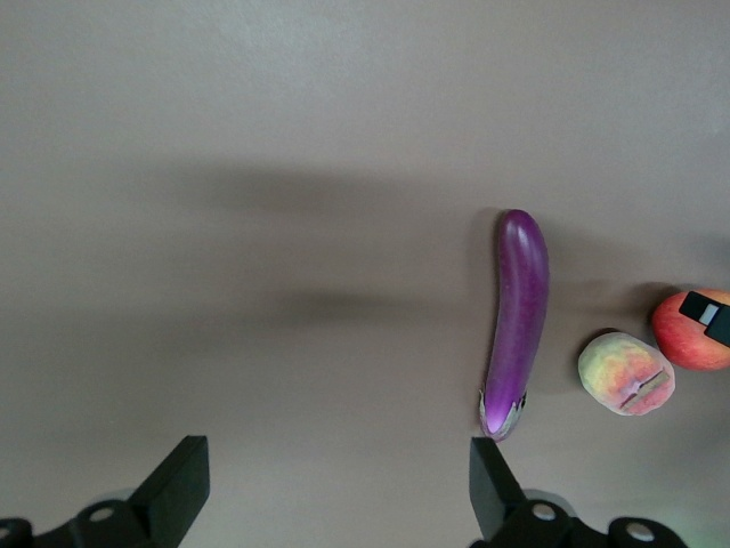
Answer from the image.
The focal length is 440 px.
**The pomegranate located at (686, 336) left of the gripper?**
no

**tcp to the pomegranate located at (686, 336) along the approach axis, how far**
The approach-axis offset between the TCP and the pomegranate located at (686, 336) is 9.4 inches.

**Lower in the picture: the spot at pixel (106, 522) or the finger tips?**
The spot at pixel (106, 522) is lower in the picture.

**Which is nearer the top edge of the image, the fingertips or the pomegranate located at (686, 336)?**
The pomegranate located at (686, 336) is closer to the top edge than the fingertips.

